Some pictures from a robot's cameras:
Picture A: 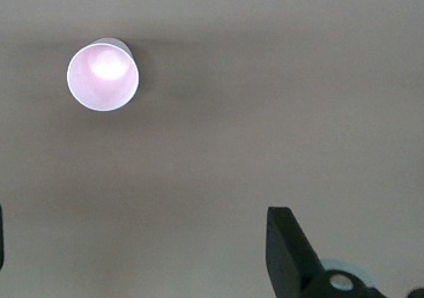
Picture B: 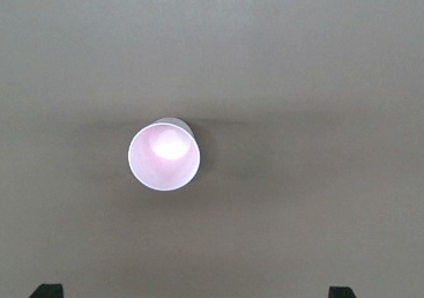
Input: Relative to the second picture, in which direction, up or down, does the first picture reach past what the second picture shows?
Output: down
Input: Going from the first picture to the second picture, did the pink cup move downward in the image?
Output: yes
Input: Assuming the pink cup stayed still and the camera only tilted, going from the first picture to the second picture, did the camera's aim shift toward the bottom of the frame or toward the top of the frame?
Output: toward the top of the frame
